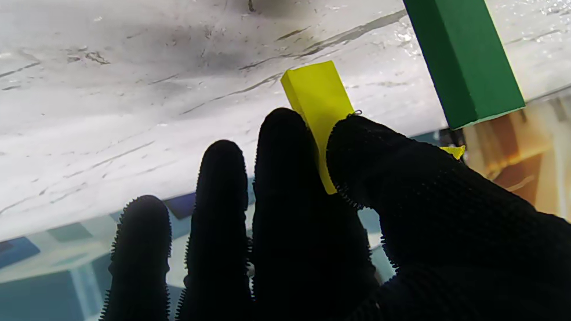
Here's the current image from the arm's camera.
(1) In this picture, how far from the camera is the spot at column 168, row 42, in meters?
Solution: I'd estimate 0.081 m.
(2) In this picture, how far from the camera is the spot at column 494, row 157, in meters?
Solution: I'd estimate 1.101 m.
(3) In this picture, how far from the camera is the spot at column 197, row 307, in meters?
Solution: I'd estimate 0.101 m.
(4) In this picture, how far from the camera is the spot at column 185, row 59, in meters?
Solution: I'd estimate 0.091 m.
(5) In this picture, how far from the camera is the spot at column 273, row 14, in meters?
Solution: I'd estimate 0.083 m.
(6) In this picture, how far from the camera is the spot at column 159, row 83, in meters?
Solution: I'd estimate 0.099 m.
